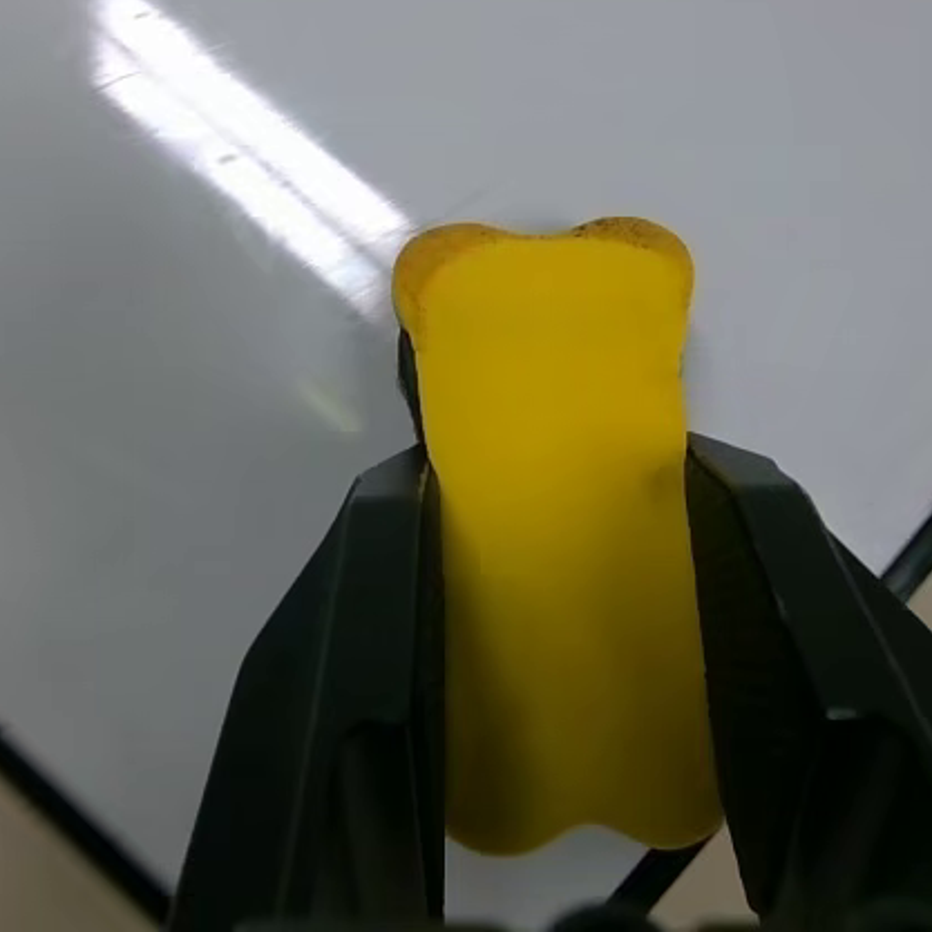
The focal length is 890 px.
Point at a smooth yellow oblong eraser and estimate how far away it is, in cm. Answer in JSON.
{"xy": [553, 533], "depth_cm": 9.1}
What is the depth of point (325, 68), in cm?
13.1
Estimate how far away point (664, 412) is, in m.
0.097
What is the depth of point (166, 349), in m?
0.126
